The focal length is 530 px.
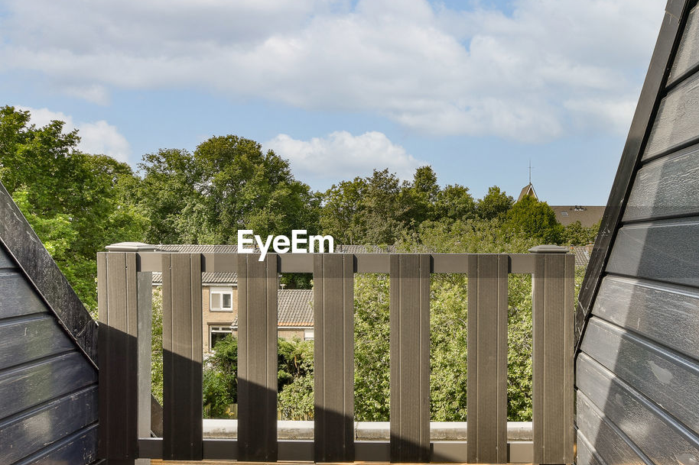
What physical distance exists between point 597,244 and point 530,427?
1.10 m

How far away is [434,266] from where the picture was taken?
193 cm

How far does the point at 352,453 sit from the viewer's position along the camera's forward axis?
1.95 meters

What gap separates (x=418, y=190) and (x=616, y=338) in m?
24.2

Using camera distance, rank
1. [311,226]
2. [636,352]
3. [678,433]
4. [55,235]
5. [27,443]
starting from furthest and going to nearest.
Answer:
[311,226], [55,235], [27,443], [636,352], [678,433]

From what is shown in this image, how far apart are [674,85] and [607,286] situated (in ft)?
2.07

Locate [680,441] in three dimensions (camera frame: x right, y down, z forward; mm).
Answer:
(700, 444, 1091)

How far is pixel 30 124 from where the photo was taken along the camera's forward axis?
52.2 feet

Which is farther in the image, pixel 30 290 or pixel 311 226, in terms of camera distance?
pixel 311 226

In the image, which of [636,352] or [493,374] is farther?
[493,374]

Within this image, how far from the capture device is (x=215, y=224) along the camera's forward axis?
2431 centimetres

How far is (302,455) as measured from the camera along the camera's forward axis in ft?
6.39

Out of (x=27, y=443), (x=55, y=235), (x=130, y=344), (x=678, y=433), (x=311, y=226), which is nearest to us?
(x=678, y=433)

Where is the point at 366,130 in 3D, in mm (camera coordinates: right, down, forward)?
(1064, -6242, 32257)

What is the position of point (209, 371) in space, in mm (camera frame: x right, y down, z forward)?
(-4569, 4572, 17292)

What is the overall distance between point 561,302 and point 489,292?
0.90 feet

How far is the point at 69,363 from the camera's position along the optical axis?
6.11ft

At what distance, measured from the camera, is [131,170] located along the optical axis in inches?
1041

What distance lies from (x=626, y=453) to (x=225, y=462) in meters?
1.63

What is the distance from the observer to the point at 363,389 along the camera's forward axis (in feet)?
38.5

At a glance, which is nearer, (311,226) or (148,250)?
(148,250)

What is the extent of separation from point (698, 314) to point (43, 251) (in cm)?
188

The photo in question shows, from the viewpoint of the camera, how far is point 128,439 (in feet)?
6.58
